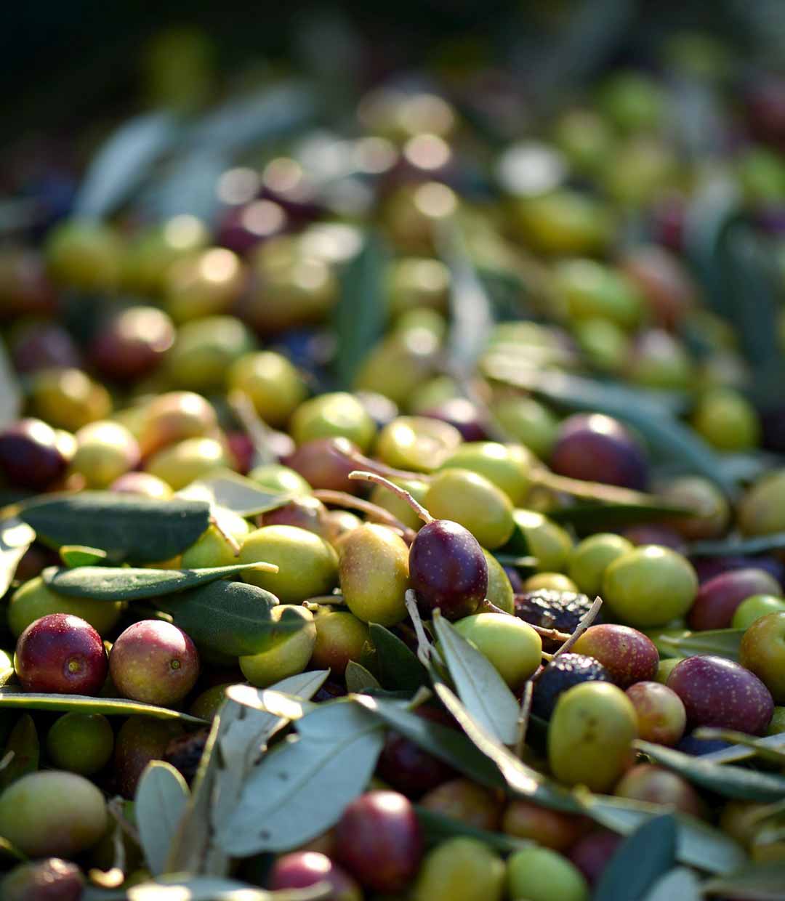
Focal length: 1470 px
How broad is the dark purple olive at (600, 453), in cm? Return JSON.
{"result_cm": 1.4}
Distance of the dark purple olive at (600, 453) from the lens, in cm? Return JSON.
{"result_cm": 31.2}
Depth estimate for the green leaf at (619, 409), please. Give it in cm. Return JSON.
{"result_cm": 34.2}
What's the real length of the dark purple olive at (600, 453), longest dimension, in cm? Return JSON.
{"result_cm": 2.0}
